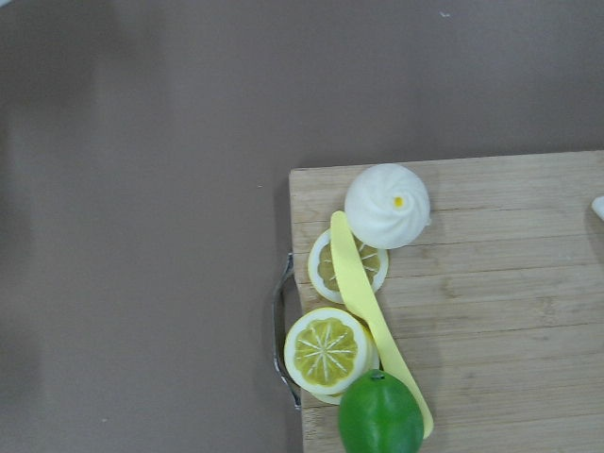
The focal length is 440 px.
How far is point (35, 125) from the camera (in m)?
0.334
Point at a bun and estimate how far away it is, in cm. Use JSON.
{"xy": [387, 205], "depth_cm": 28.9}
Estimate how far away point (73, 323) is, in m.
0.328
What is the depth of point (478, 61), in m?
0.354
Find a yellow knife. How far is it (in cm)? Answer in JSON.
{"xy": [363, 312], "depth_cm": 31.4}
